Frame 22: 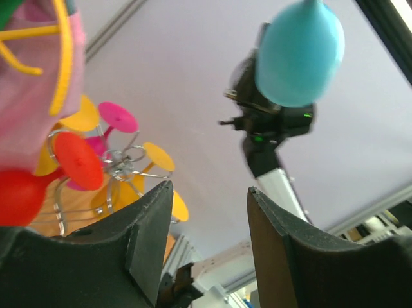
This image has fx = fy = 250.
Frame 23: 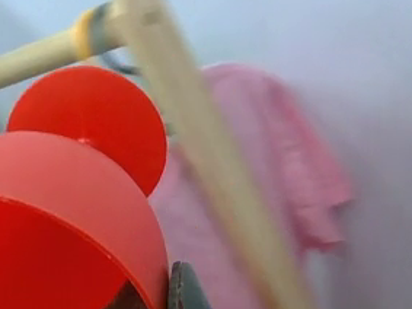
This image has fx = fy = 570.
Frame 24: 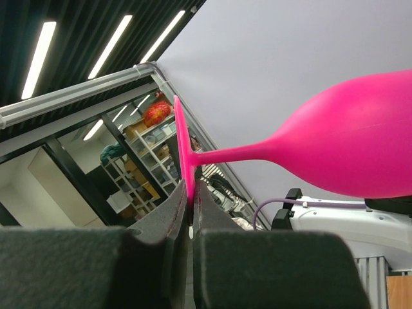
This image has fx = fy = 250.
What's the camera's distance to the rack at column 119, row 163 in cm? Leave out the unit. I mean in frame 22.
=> 37.8
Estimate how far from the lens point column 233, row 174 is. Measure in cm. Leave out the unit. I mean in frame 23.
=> 48.1
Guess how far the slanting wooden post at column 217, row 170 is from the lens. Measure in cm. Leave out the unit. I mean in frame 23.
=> 46.6
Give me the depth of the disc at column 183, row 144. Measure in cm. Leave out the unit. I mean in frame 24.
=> 14.5
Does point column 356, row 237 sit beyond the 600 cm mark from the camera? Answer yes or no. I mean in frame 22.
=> no
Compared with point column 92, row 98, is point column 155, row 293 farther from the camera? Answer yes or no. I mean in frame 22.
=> no
